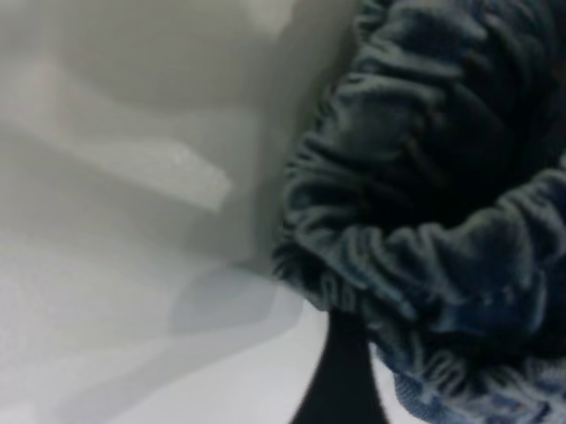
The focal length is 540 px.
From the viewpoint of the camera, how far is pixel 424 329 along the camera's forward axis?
0.393 ft

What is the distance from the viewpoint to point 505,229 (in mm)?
113

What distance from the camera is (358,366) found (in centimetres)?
9.8

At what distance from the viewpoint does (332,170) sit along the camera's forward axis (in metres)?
0.132

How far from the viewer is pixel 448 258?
11.4 centimetres

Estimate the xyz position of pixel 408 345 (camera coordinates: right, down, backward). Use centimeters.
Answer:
(2.6, 2.8, -12.0)

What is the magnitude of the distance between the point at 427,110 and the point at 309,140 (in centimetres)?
2.9

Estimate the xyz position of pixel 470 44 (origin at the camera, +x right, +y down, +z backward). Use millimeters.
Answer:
(42, -40, -126)

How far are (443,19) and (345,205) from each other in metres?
0.048

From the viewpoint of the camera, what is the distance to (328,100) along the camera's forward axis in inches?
5.17

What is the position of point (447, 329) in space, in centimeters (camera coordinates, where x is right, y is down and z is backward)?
(3.4, 2.4, -11.8)

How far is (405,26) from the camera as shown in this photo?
0.126 metres

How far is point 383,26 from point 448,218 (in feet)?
0.165

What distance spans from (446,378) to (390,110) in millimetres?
63

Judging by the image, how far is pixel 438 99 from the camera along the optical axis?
13.0 cm

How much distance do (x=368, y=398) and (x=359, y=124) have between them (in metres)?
0.067

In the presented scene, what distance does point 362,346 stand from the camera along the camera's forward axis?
4.15 inches

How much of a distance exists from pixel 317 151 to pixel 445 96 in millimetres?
33
